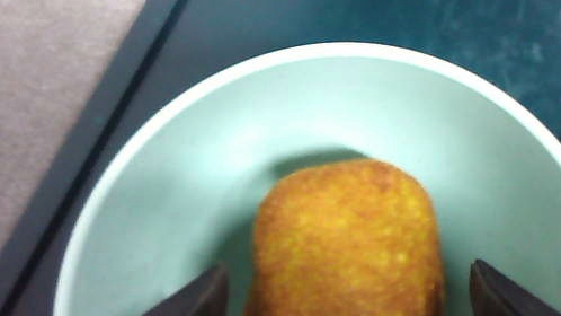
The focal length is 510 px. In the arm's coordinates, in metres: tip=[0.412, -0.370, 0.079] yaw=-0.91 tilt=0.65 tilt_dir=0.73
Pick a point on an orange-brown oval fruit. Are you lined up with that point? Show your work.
Orange-brown oval fruit: at (346, 290)
Spot straight below the gripper: (355, 277)
Offset right in the picture ~ -0.002 m
Offset up in the picture ~ -0.004 m
Picture right, in the arm's axes = (cos(yaw), sin(yaw)) = (cos(-0.91), sin(-0.91)) = (0.614, -0.790)
Picture up, in the arm's axes = (-sin(yaw), cos(yaw)) = (0.790, 0.614)
Move = offset right * picture right + offset up * picture up = -0.002 * (0.614, -0.790) + (-0.004) * (0.790, 0.614) = (-0.004, -0.001) m
New position = tip + move = (0.412, -0.370) + (-0.004, -0.001) = (0.408, -0.371) m
Length of the move = sqrt((-0.004)**2 + (-0.001)**2) = 0.004 m
Lined up (within 0.02 m)? 0.004 < 0.02, so yes
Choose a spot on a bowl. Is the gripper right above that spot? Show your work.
Bowl: at (524, 199)
Spot straight below the gripper: (355, 277)
Offset right in the picture ~ 0.043 m
Offset up in the picture ~ 0.019 m
Picture right, in the arm's axes = (cos(yaw), sin(yaw)) = (cos(-0.91), sin(-0.91)) = (0.614, -0.790)
Picture up, in the arm's axes = (-sin(yaw), cos(yaw)) = (0.790, 0.614)
Move = offset right * picture right + offset up * picture up = 0.043 * (0.614, -0.790) + 0.019 * (0.790, 0.614) = (0.041, -0.022) m
New position = tip + move = (0.412, -0.370) + (0.041, -0.022) = (0.453, -0.392) m
Length of the move = sqrt(0.041**2 + (-0.022)**2) = 0.047 m
Lined up (within 0.02 m)? 0.047 >= 0.02, so no
